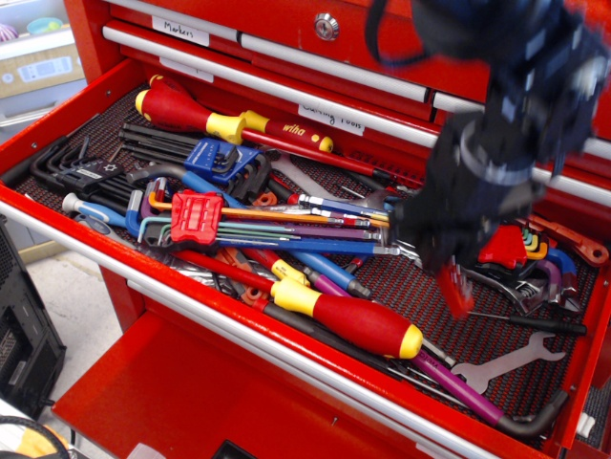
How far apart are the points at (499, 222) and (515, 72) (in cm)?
14.3
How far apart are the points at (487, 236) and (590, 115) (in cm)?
10.9
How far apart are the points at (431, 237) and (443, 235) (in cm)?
0.7
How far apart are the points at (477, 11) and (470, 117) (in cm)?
14.6
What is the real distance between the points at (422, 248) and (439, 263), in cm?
1.9
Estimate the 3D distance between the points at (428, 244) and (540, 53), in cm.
15.5
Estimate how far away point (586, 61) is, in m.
0.23
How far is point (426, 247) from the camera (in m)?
0.36
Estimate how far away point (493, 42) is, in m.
0.19
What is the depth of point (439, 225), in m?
0.34
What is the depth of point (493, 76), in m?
0.28
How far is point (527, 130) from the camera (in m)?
0.27
